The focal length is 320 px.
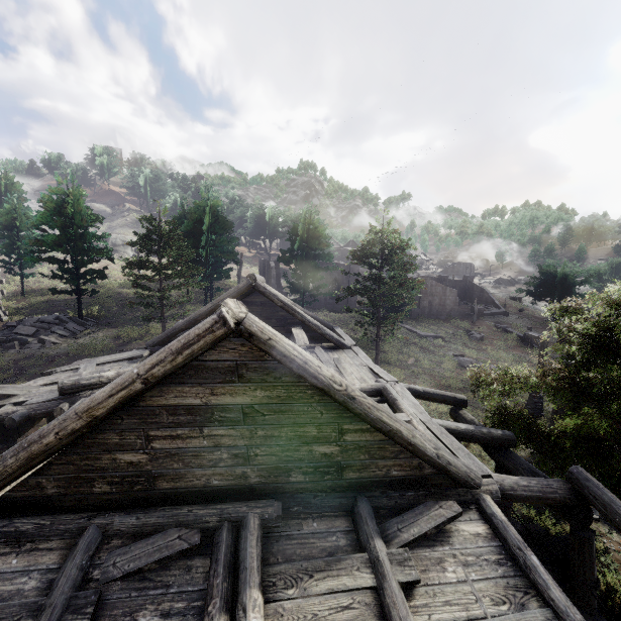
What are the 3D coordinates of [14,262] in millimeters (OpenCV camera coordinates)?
(-27684, -4511, 30260)

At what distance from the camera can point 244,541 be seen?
4553 millimetres

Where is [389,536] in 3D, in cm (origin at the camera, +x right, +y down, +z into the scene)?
(122, 350, 497)

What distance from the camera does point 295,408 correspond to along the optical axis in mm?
5104

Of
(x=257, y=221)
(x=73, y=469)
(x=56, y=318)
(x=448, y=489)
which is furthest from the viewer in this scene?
(x=257, y=221)

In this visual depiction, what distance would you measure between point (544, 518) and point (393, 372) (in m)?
12.3

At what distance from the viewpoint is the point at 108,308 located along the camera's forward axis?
3067 centimetres

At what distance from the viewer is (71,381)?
29.0 feet

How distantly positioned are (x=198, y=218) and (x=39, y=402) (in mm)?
25820

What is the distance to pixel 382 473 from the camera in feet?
18.1

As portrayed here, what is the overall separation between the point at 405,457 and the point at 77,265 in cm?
2845

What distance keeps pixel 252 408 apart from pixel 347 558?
2.50 m

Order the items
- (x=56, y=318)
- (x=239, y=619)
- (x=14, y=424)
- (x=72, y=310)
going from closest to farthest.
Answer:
1. (x=239, y=619)
2. (x=14, y=424)
3. (x=56, y=318)
4. (x=72, y=310)

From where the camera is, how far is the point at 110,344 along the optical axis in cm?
2242

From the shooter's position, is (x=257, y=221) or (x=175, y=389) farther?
(x=257, y=221)

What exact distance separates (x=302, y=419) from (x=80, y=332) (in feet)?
84.6

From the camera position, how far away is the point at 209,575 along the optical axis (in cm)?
424

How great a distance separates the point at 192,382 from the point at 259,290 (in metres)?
9.27

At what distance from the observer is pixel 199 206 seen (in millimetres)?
31467

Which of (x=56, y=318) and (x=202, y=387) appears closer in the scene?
(x=202, y=387)

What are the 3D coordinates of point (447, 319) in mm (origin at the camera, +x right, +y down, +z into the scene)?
(19903, 1357, 46793)

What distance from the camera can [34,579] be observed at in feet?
13.5

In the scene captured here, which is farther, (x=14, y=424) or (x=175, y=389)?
(x=14, y=424)
